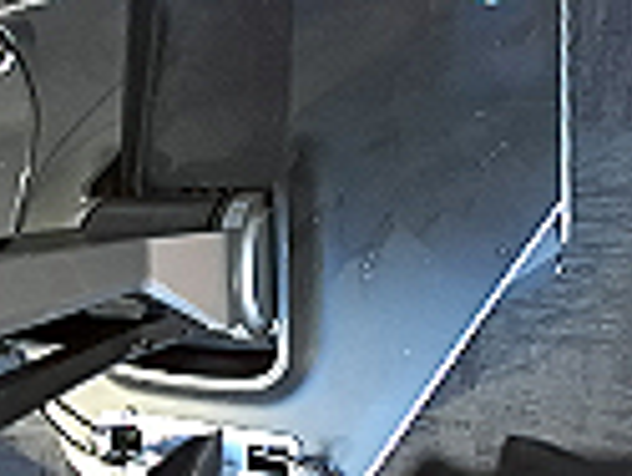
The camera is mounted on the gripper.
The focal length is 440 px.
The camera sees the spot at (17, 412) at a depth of 189mm.
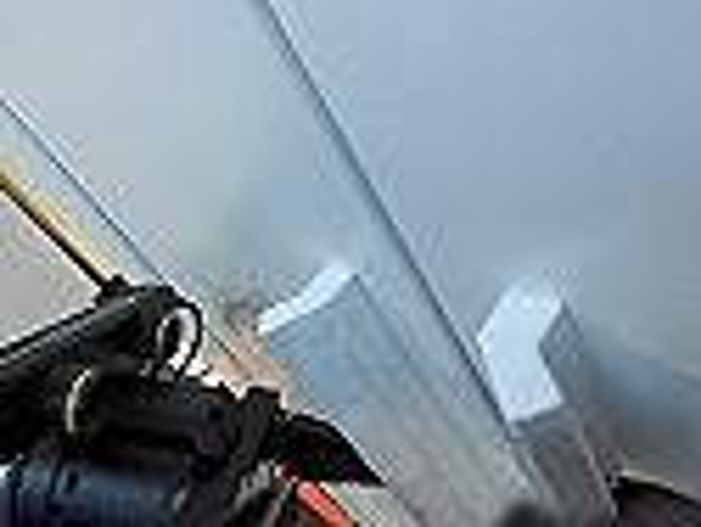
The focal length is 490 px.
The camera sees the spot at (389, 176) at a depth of 106mm.
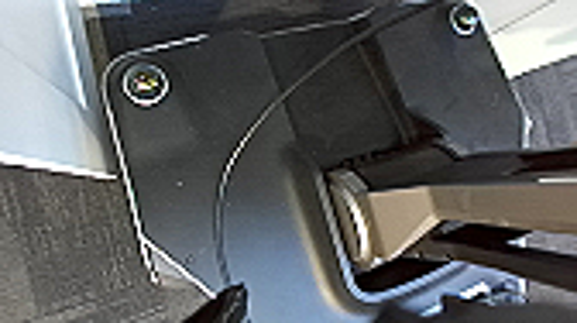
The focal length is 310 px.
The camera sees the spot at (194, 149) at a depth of 401mm.
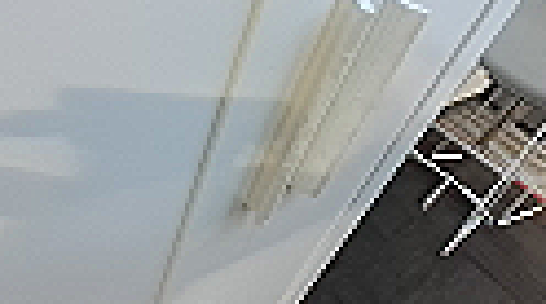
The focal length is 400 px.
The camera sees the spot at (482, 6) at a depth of 460mm.
